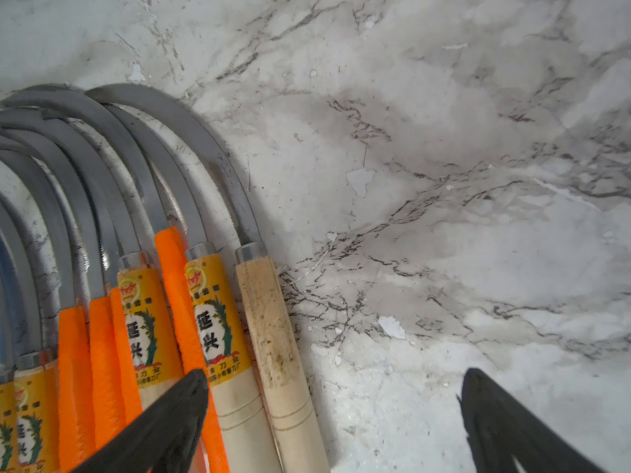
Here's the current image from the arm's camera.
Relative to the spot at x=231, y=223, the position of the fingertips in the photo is lower.
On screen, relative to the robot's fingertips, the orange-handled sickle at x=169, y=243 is higher.
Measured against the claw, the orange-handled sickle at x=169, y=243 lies left.
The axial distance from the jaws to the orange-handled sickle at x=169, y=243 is 8.3 cm.
